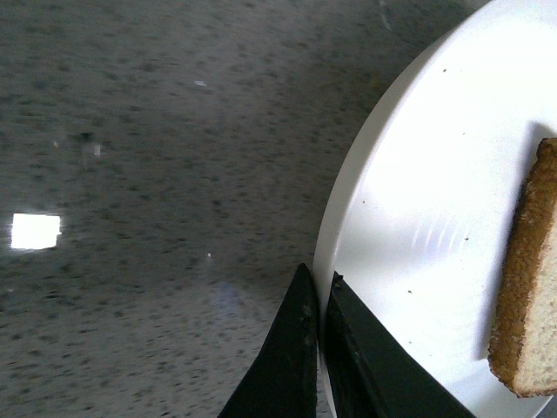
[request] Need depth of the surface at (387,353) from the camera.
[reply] Approximately 7 centimetres.
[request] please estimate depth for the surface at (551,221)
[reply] Approximately 14 centimetres.
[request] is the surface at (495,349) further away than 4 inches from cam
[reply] Yes.
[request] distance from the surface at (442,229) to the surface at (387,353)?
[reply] Approximately 8 centimetres.
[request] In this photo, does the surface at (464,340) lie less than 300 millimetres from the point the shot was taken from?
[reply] Yes.
